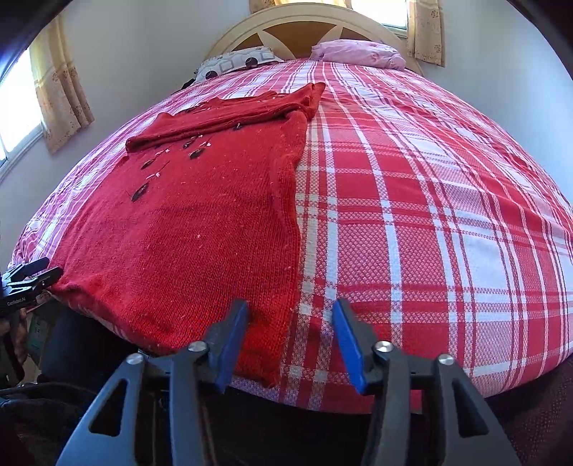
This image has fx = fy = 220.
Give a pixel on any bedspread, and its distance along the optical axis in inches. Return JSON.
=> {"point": [429, 214], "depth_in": 6}
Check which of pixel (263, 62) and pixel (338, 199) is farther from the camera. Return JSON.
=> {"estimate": "pixel (263, 62)"}
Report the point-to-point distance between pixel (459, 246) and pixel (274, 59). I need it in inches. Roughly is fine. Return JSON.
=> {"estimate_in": 61}
